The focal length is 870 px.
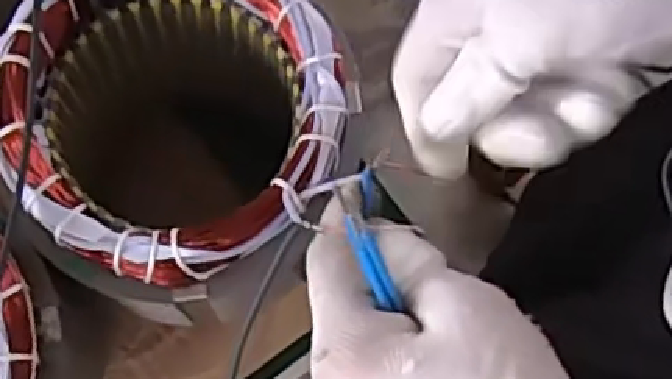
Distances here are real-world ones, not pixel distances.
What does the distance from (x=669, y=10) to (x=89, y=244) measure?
0.21m

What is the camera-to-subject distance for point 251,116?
495 mm

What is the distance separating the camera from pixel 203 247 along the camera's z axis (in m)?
0.32

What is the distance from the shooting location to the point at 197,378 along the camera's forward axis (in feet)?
1.53

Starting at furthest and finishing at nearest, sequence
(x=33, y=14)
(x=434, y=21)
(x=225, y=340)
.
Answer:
1. (x=225, y=340)
2. (x=33, y=14)
3. (x=434, y=21)

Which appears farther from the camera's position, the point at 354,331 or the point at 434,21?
the point at 434,21

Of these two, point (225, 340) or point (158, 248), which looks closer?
point (158, 248)

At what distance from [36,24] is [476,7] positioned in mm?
169

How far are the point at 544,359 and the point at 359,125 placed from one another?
1010 millimetres

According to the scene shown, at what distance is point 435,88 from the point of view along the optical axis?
11.99 inches

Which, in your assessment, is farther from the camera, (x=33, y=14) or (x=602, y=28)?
(x=33, y=14)

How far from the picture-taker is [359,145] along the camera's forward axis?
123.2cm

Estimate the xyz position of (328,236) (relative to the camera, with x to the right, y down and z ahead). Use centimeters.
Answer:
(-0.3, 1.6, 28.8)

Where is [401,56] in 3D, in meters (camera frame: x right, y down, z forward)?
(0.022, -0.046, 0.310)

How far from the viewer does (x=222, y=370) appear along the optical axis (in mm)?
467

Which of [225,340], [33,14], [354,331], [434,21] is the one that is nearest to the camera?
[354,331]

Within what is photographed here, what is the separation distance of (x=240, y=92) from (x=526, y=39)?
0.789 feet

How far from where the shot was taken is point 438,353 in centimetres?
25.4

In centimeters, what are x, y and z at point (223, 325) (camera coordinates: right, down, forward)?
(-6.2, 7.4, 47.2)

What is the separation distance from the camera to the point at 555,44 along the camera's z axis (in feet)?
0.91

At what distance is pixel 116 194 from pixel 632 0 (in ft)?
0.96

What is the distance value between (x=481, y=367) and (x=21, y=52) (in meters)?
0.21

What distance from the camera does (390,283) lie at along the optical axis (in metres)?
0.27
